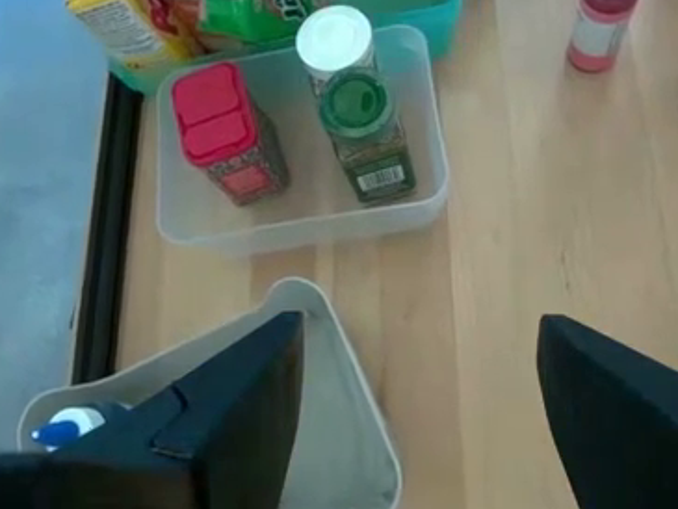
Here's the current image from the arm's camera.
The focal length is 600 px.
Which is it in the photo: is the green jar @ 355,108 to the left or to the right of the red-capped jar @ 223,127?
right
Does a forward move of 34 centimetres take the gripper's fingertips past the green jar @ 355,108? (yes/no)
yes
